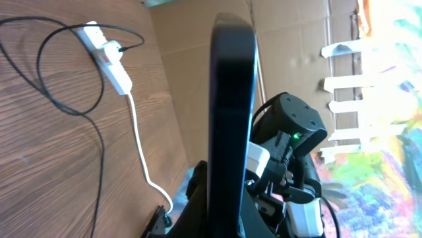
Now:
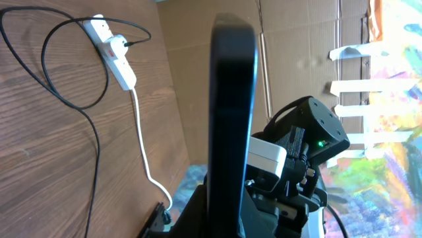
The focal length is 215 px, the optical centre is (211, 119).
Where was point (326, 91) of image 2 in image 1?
[320, 88]
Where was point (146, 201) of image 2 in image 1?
[146, 204]
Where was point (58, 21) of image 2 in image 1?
[51, 29]
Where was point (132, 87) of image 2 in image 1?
[127, 92]
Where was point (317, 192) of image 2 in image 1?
[311, 183]
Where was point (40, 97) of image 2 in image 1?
[37, 104]
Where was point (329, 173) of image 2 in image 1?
[327, 169]
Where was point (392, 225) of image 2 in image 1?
[392, 217]
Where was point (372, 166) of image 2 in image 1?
[369, 160]
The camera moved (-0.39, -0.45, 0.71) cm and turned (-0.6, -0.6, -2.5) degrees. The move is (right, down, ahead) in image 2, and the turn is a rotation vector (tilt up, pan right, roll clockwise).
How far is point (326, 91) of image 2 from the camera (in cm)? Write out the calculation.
Match in image 1: (320, 88)
Lens distortion: small
Without the rotation = (320, 88) rotated by (0.6, 0.6, 2.5) degrees = (324, 90)
Shift in x = 324 - 326 = -2 px, too small to triangulate
Estimated depth ≈ 95.6 cm
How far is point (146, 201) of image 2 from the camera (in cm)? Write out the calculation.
Match in image 1: (146, 204)
Lens distortion: small
Without the rotation = (146, 204) rotated by (0.6, 0.6, 2.5) degrees = (145, 198)
Shift in y = 198 - 201 = -3 px, too small to triangulate
Estimated depth ≈ 68.8 cm
